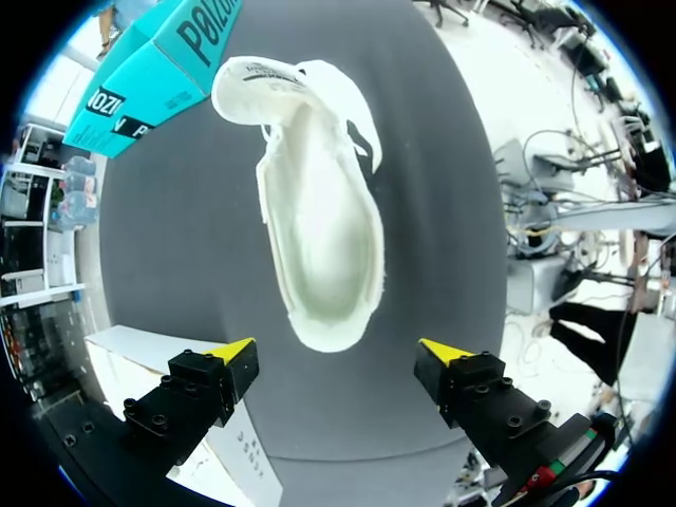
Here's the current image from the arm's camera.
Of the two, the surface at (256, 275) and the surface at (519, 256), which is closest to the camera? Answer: the surface at (256, 275)
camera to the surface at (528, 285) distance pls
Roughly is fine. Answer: ~69 cm
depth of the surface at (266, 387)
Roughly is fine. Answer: ~25 cm
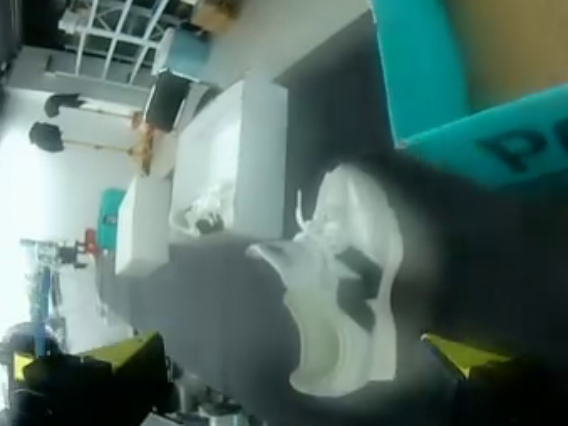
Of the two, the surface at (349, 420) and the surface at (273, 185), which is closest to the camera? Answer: the surface at (349, 420)
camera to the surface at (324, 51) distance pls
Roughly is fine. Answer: ~58 cm
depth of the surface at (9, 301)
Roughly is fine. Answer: ~327 cm
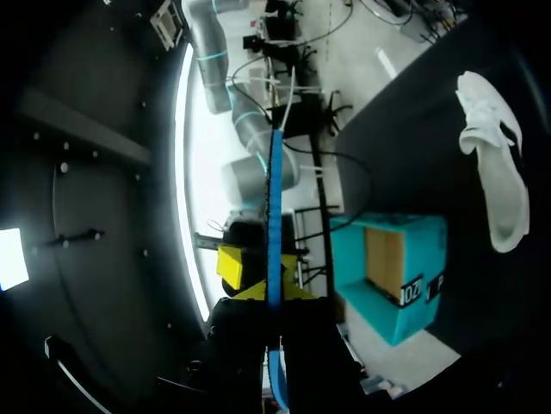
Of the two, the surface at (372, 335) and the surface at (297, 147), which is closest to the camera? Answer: the surface at (372, 335)
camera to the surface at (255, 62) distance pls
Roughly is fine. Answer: ~298 cm
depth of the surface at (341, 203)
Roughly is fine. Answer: ~260 cm
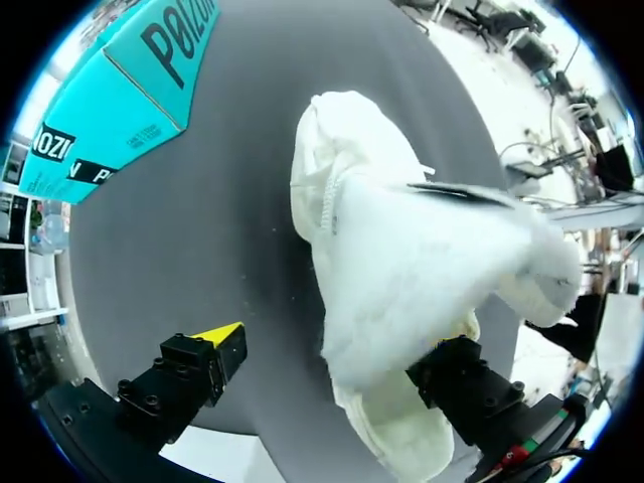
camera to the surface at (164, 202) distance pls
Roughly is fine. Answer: ~17 cm
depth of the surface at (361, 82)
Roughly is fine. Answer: ~19 cm
